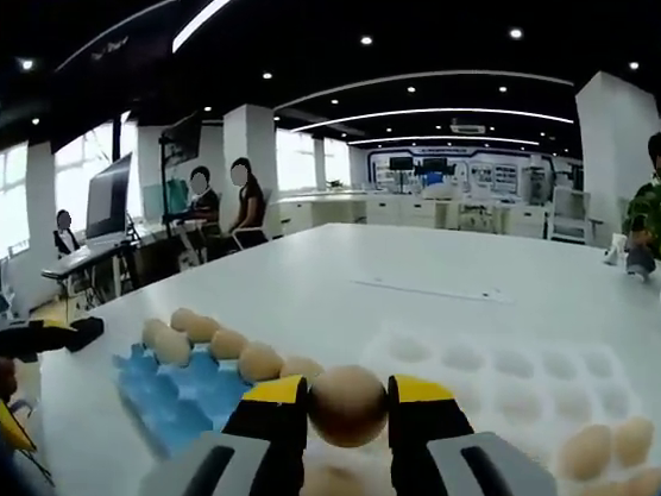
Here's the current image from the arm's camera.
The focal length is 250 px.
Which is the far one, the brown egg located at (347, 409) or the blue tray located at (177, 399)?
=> The blue tray
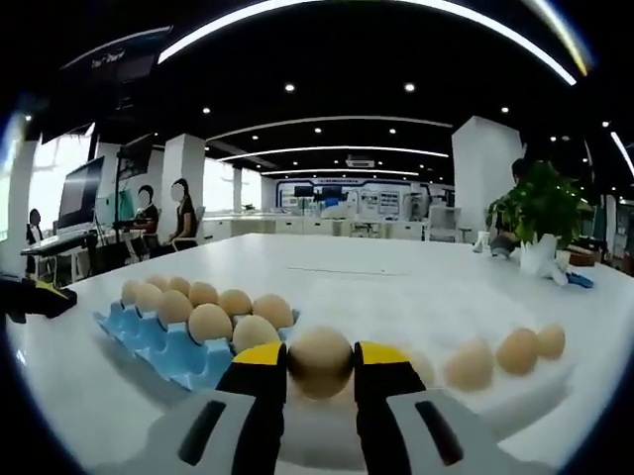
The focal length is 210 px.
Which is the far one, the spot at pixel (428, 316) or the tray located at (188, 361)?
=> The spot at pixel (428, 316)
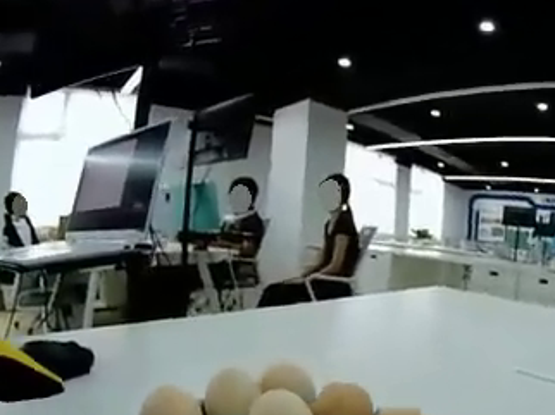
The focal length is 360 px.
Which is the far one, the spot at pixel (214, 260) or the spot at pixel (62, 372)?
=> The spot at pixel (214, 260)
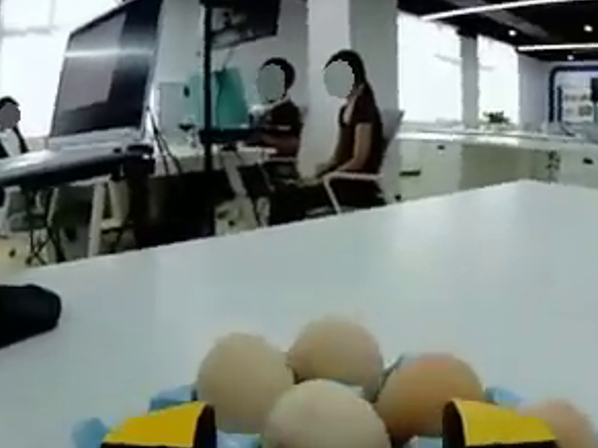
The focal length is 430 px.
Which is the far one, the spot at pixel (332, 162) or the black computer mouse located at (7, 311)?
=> The spot at pixel (332, 162)
